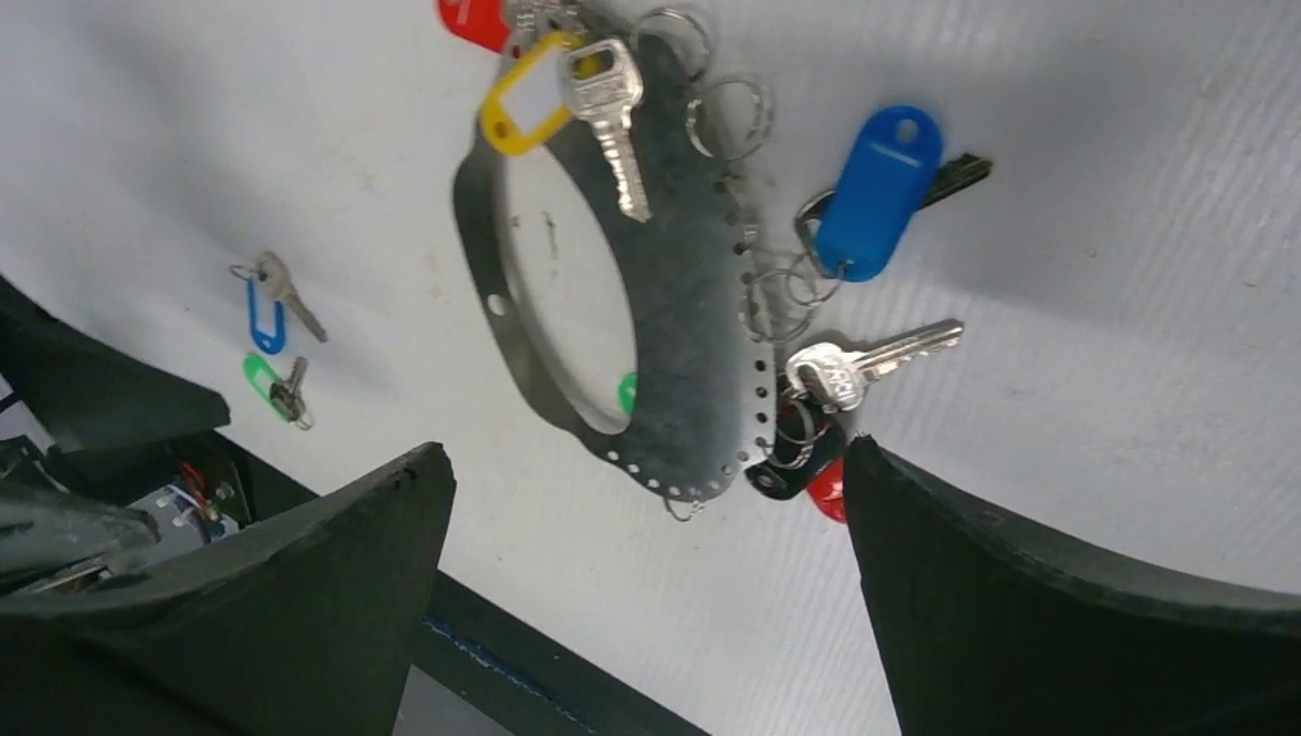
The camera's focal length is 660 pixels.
[INFO] grip width for the blue-tagged key at pixel (x=892, y=164): 2.1 cm
[INFO] camera proximity the yellow tag vs the blue-tagged key at pixel (x=892, y=164): the blue-tagged key
[INFO] approx. length of the blue-tagged key at pixel (x=892, y=164): 4.6 cm
